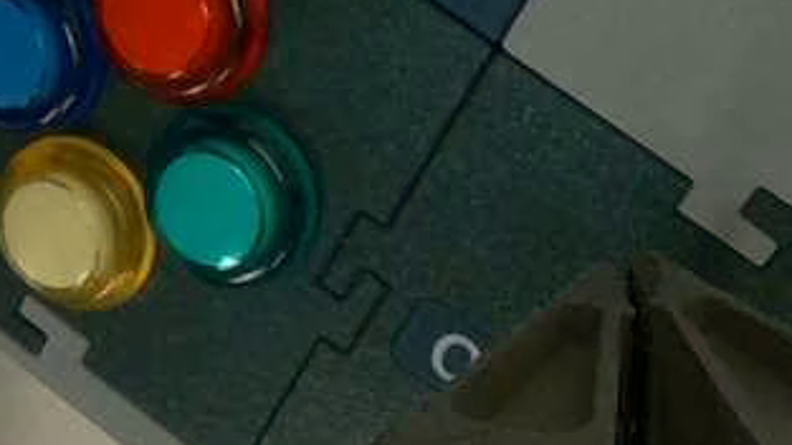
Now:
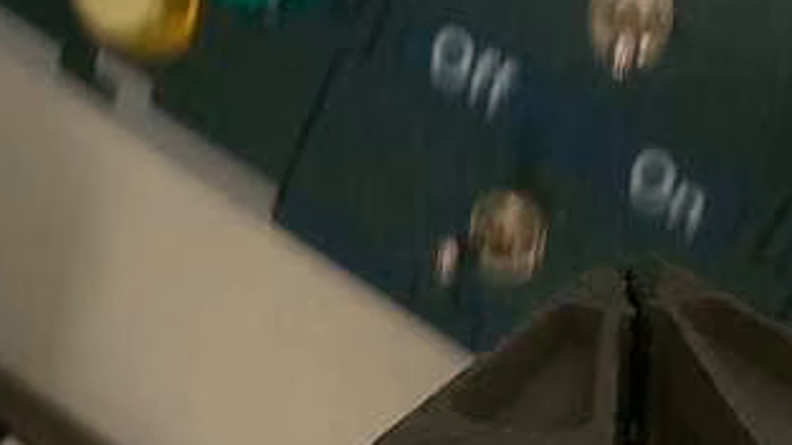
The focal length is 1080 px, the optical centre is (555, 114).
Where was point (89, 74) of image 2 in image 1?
[11, 323]
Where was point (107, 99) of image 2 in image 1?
[30, 353]
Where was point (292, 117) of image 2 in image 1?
[254, 405]
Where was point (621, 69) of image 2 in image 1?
hidden
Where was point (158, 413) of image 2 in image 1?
out of view
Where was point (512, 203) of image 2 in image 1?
out of view
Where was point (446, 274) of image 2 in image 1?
out of view
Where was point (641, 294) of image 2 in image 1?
on the gripper
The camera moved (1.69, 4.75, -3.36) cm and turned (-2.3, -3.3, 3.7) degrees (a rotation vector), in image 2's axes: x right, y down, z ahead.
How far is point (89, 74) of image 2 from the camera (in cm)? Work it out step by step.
Match in image 1: (11, 323)
Lens distortion: small
Without the rotation = (11, 323) rotated by (2.3, 3.3, -3.7) degrees = (103, 305)
Parallax in y = 305 - 74 = 231 px
Pixels from centre = 305 - 114 = 191 px
Depth = (focal length * move down - pixels from centre * move ahead) / parallax = (1080 * 4.75 - 191 * (-3.36)) / 231 = (5130 - (-641.76)) / 231 = 5771.76 / 231 = 25.0 cm
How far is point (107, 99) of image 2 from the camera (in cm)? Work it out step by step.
Match in image 1: (30, 353)
Lens distortion: small
Without the rotation = (30, 353) rotated by (2.3, 3.3, -3.7) degrees = (123, 333)
Parallax in y = 333 - 99 = 234 px
Pixels from centre = 333 - 114 = 219 px
Depth = (focal length * move down - pixels from centre * move ahead) / parallax = (1080 * 4.75 - 219 * (-3.36)) / 234 = (5130 - (-735.84)) / 234 = 5865.84 / 234 = 25.1 cm
